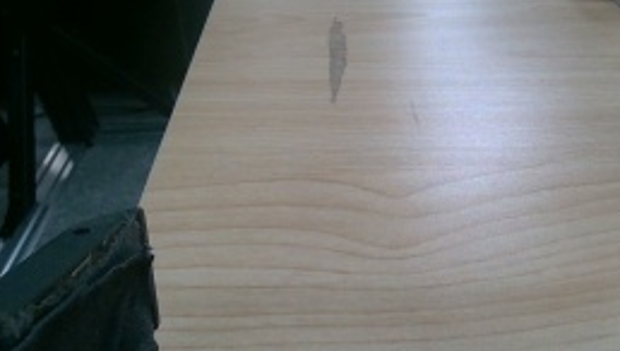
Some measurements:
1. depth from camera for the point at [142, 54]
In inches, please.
47.6 inches
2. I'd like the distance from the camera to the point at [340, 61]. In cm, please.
26.5 centimeters
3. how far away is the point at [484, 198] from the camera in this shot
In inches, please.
7.0 inches
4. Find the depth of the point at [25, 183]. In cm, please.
108.1 centimeters
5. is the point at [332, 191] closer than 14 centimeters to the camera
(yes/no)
no
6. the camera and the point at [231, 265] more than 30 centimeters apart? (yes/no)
no
